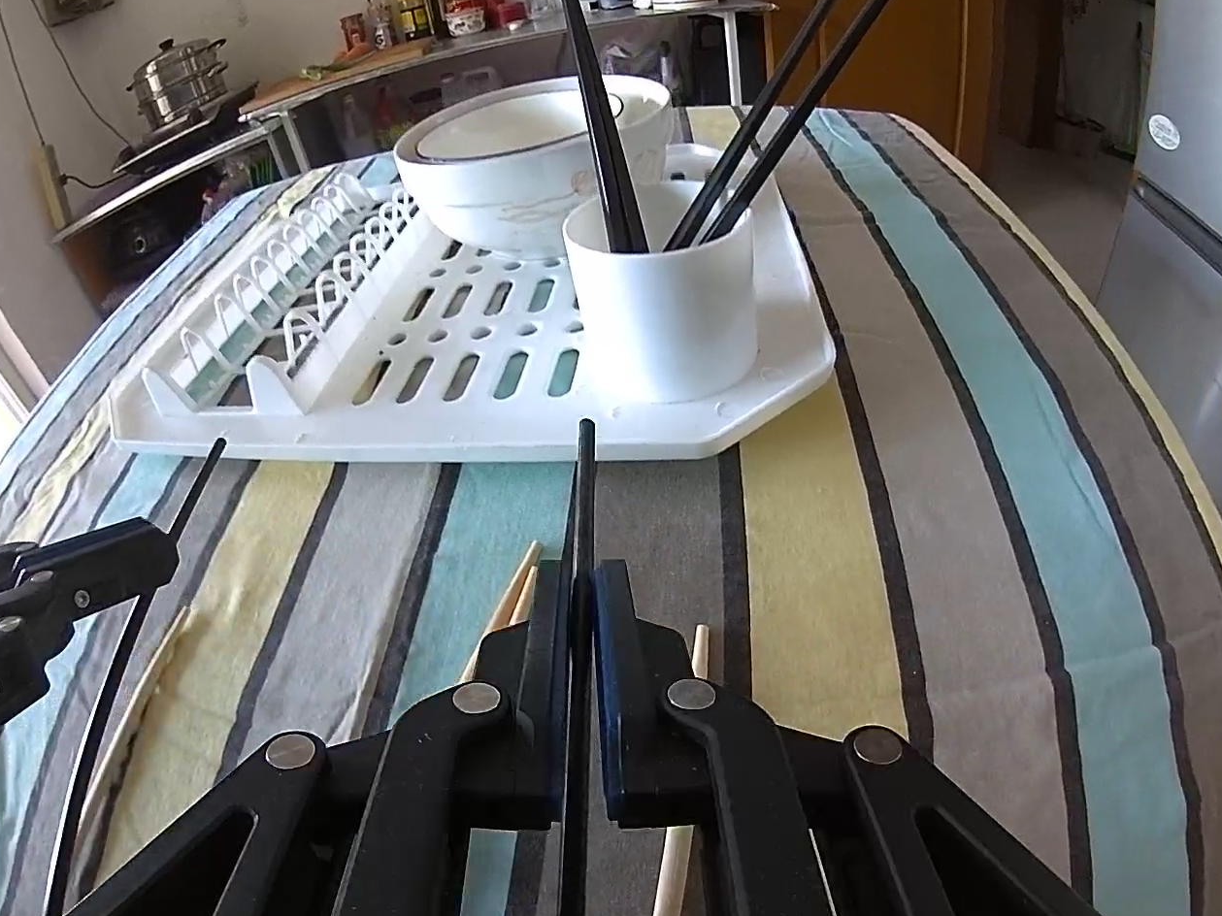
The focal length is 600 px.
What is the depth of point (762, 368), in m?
0.216
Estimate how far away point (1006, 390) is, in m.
0.207
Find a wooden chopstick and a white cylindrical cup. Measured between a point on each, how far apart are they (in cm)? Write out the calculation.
Wooden chopstick: at (677, 839), depth ≈ 12.3 cm
White cylindrical cup: at (667, 318), depth ≈ 19.1 cm
Offset across the image ≈ 13.9 cm
Depth offset = 19.1 − 12.3 = 6.8 cm
Distance = √(offset across the image² + depth offset²) = √(13.9² + 6.8²) = 15.5 cm
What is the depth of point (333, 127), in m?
1.329
